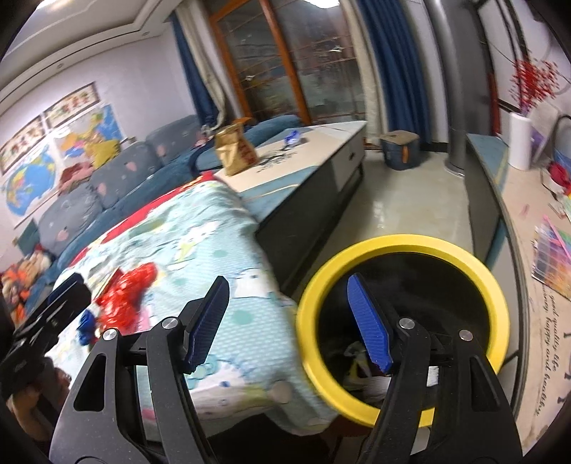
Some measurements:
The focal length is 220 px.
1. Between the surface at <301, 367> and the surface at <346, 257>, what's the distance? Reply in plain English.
Roughly 0.165 m in a straight line.
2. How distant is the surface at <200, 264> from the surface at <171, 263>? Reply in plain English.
~0.074 m
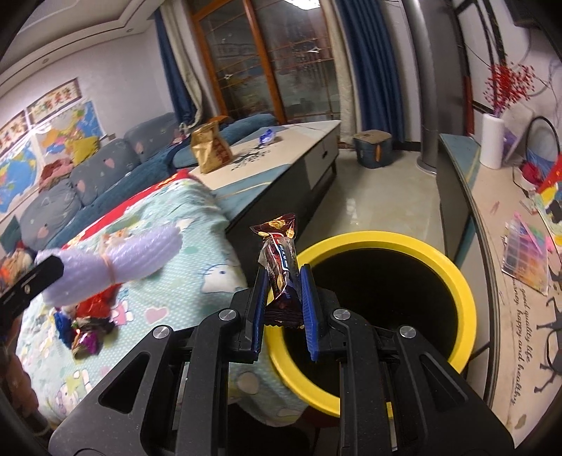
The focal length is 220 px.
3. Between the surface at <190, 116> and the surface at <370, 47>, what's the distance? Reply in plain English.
Roughly 2.132 m in a straight line.
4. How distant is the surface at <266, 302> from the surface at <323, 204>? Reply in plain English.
~1.269 m
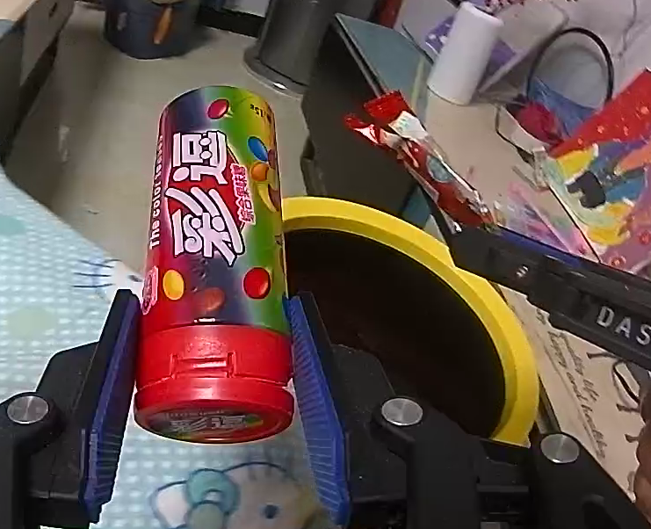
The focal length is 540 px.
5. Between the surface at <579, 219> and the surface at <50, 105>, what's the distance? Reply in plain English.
Roughly 1.277 m in a straight line.
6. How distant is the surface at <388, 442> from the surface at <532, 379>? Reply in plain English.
~0.361 m
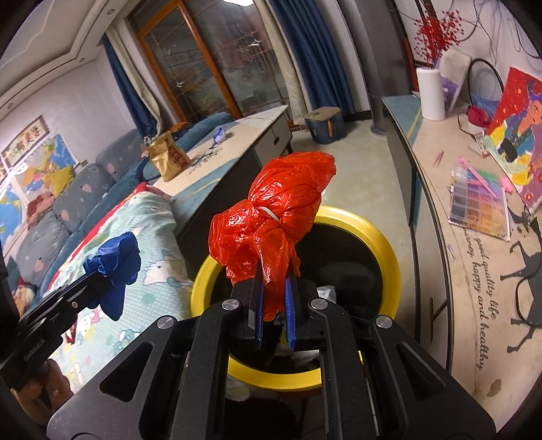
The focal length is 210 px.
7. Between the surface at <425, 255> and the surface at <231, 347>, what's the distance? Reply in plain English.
Roughly 0.537 m in a straight line.
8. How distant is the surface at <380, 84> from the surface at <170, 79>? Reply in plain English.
~2.495 m
